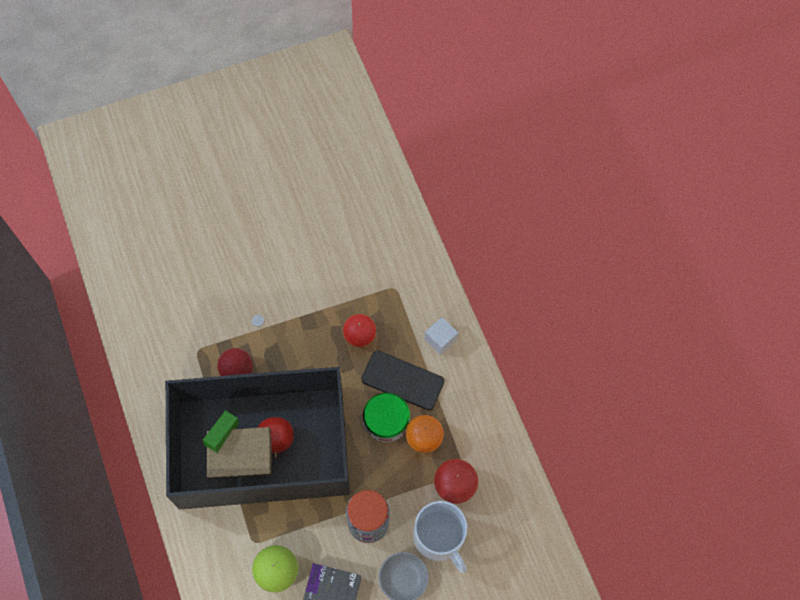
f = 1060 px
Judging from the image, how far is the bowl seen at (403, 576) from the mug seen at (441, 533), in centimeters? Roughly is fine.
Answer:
About 10 cm
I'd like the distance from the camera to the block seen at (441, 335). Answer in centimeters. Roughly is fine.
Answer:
About 194 cm
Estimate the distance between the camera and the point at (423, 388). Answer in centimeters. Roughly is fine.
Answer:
About 194 cm
